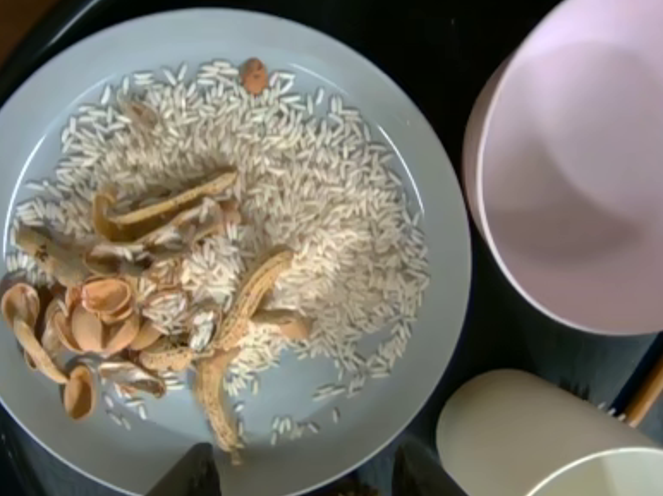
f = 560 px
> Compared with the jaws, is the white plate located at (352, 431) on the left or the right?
Pretty sure it's right.
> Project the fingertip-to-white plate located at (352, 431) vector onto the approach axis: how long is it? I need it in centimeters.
I'd say 11 cm.
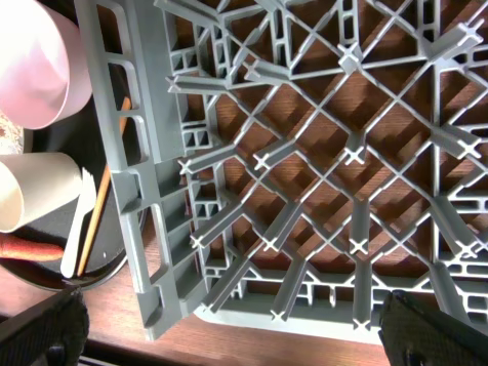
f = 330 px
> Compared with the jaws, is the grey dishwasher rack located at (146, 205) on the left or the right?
Pretty sure it's left.
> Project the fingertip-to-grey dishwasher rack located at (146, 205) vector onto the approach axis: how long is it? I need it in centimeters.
I'd say 16 cm.
